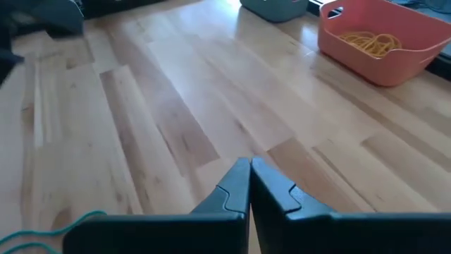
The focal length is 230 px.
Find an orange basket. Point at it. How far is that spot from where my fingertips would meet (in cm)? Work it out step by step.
Where the fingertips would meet: at (252, 166), depth ≈ 10.9 cm
Orange basket: at (378, 17), depth ≈ 34.8 cm
Ahead = object depth - fingertip depth = 34.8 - 10.9 = 23.9 cm
Right of the fingertips ≈ 21.7 cm
Down from the fingertips ≈ -18.8 cm
Total distance = sqrt(ahead^2 + right^2 + down^2) = sqrt(23.9^2 + 21.7^2 + (-18.8)^2) = 37.4 cm
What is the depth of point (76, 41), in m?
0.420
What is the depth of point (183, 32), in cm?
42.2
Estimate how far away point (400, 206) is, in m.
0.197
